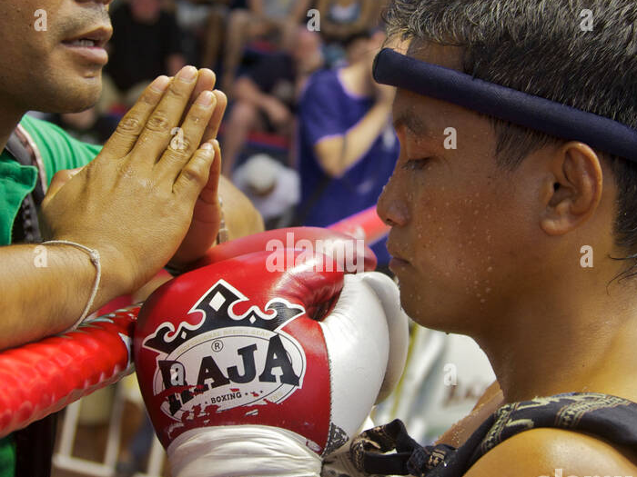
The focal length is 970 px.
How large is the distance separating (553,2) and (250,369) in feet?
1.92

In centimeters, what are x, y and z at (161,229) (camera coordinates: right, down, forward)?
(-21, -1, 128)

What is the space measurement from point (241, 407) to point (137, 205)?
0.34m

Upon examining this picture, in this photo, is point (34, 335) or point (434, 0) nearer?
point (34, 335)

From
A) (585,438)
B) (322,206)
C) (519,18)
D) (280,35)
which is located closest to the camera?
(585,438)

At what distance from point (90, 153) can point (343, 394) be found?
1.00 meters

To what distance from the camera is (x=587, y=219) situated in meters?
1.20

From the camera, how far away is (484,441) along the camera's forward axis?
108 centimetres

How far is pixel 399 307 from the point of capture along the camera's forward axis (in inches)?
55.7

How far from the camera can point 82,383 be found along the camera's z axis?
1.01 m

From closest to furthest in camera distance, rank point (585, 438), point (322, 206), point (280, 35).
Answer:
point (585, 438)
point (322, 206)
point (280, 35)

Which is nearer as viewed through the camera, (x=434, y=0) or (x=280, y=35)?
(x=434, y=0)

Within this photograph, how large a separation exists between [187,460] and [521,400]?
1.46 ft

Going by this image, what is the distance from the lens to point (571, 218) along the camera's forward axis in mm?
1196

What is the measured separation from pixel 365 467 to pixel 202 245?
1.35 ft

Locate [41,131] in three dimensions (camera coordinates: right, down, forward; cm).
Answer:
(-52, -20, 184)

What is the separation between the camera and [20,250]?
3.80 ft

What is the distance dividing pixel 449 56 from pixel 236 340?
45 centimetres

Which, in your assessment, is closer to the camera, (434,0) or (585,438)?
(585,438)

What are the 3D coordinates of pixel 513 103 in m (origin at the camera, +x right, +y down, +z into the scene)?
(0.24, -0.16, 1.19)

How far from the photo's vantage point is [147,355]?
3.74 ft

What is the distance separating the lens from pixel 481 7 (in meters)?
1.25

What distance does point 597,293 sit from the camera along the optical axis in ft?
4.04
